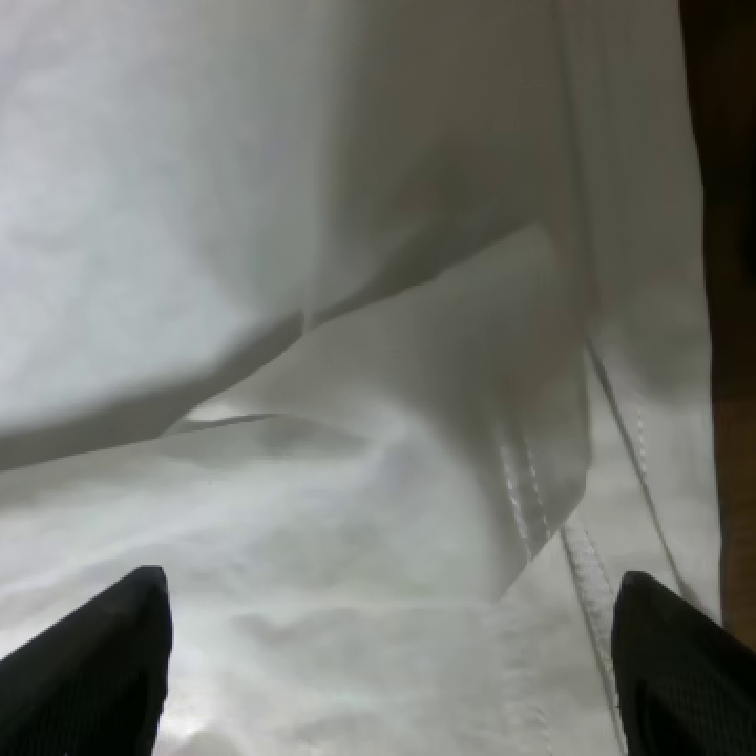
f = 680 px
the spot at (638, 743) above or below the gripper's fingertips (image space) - below
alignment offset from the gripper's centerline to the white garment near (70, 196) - left 2.5 in; up 1.9 in
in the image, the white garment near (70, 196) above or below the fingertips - above
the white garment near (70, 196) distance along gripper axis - 2.5 in
